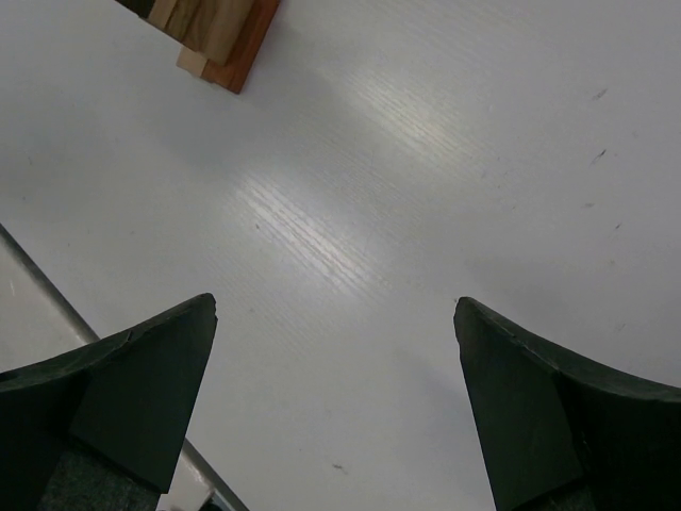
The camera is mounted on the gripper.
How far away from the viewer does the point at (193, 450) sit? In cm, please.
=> 36.9 centimetres
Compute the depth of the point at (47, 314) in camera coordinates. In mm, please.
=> 429 millimetres
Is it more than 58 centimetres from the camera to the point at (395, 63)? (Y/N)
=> N
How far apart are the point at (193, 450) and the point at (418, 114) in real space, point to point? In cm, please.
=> 33.9 centimetres
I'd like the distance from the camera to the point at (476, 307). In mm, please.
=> 130 millimetres
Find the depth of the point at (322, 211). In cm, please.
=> 31.5 centimetres
